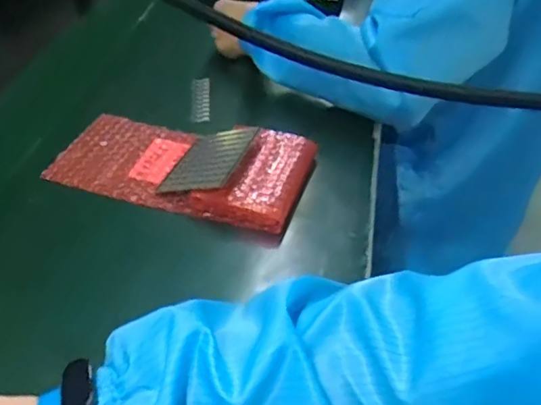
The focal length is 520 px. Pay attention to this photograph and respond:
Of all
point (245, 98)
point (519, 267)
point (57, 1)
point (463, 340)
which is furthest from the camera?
point (57, 1)

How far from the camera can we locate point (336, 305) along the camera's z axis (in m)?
0.34

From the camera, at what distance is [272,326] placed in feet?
1.08

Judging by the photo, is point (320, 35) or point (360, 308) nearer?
point (360, 308)

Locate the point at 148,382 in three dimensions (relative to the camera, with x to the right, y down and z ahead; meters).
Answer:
(-0.077, 0.114, 0.329)

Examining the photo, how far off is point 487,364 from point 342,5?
0.73 metres

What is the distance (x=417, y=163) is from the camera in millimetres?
805

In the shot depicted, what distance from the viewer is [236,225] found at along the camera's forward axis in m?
0.51

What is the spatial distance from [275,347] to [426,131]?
0.53m

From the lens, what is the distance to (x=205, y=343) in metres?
0.32

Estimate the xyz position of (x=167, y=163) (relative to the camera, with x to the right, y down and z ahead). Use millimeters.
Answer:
(-113, -43, 573)

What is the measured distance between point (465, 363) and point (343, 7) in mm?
736

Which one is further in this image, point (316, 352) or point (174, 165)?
point (174, 165)

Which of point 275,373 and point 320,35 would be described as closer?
point 275,373

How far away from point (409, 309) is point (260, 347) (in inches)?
3.71

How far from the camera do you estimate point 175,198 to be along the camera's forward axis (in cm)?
52.7

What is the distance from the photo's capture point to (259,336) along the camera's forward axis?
33.1cm

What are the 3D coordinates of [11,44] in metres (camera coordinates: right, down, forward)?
(-0.721, -0.442, 1.455)

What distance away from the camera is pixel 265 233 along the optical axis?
0.50m

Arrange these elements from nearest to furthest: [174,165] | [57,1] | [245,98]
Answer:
[174,165] → [245,98] → [57,1]

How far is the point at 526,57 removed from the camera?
783 millimetres

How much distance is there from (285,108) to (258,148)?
8.20 inches

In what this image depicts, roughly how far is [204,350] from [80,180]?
0.30 m
